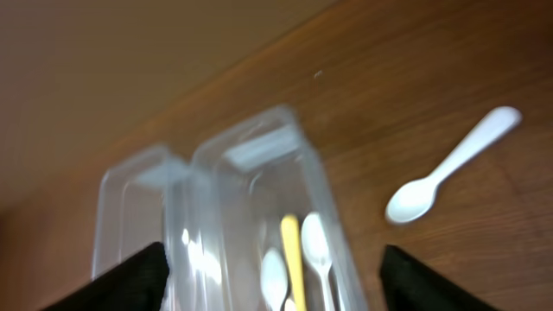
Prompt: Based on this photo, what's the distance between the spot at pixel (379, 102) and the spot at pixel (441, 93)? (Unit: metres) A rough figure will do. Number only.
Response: 0.07

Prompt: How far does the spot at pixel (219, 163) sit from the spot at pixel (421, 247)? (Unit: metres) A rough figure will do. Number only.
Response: 0.23

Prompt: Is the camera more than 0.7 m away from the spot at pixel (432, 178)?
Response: no

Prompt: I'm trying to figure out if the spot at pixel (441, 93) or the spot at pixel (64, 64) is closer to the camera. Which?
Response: spot at pixel (441, 93)

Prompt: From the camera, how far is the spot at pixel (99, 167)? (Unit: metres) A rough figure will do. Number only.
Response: 0.58

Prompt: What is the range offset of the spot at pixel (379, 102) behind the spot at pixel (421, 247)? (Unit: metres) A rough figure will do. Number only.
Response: 0.07

